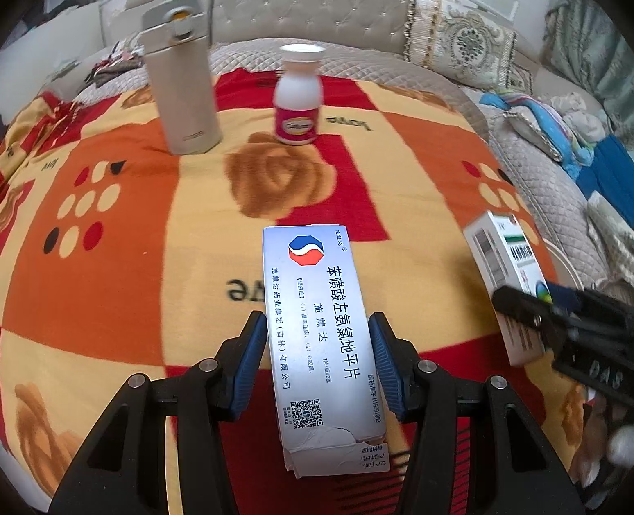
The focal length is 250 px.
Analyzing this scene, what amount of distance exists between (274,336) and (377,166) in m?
0.210

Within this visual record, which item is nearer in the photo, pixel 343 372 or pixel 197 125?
pixel 343 372

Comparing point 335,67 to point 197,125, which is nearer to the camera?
point 197,125

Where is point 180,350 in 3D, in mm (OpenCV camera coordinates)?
(-88, 60, 137)

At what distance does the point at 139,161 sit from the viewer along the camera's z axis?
0.222 metres

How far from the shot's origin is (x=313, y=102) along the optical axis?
21.6cm

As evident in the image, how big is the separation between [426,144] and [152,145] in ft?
1.156

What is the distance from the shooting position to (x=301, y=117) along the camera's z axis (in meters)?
0.225

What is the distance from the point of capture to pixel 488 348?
0.511 ft

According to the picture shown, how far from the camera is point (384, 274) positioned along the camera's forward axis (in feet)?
0.596

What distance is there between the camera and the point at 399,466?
110mm

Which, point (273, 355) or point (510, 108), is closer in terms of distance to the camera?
point (273, 355)

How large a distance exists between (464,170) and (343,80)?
0.281 meters

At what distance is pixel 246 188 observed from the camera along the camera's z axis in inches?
8.37

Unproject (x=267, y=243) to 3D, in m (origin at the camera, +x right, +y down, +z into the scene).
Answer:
(-0.025, -0.007, 0.125)

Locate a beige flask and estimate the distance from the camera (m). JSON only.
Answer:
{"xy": [183, 85], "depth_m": 0.165}

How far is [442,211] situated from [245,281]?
0.634ft

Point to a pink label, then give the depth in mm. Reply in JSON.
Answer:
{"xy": [297, 125], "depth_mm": 233}

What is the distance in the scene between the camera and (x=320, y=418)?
89mm

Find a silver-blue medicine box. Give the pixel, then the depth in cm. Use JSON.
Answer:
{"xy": [320, 326], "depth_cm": 10.8}
